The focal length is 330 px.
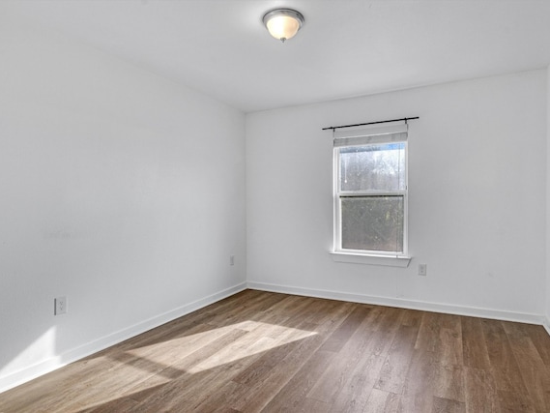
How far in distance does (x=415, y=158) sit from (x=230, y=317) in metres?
2.72

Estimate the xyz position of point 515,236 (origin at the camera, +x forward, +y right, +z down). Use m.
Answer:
(3.27, 2.45, 0.31)

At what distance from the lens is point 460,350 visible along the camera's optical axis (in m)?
2.65

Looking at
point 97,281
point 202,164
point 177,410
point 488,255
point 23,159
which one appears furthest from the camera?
point 202,164

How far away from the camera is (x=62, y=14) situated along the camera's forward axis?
234cm

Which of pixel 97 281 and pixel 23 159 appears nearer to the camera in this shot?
pixel 23 159

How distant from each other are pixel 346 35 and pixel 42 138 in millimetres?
2416

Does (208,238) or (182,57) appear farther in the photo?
(208,238)

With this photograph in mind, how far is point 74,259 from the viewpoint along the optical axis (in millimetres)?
2685

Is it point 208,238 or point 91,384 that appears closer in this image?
point 91,384

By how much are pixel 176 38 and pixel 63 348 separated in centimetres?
257

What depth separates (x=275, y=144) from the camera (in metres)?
4.57

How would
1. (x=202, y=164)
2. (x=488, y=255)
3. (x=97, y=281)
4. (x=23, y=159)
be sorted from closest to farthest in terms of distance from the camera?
(x=23, y=159), (x=97, y=281), (x=488, y=255), (x=202, y=164)

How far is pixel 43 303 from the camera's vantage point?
2.49 metres

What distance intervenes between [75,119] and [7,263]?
117cm

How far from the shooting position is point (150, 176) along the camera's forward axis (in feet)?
10.9

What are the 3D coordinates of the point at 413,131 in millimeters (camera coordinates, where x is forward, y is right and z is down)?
(3714, 1583, -862)

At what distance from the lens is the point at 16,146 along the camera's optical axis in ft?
7.71

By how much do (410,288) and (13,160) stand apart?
151 inches

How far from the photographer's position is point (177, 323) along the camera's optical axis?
11.3 ft

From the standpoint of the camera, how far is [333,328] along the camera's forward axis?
3212 millimetres

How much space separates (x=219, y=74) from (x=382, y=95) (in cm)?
190

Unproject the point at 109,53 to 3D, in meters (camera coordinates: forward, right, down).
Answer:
(2.94, -1.44, -1.33)
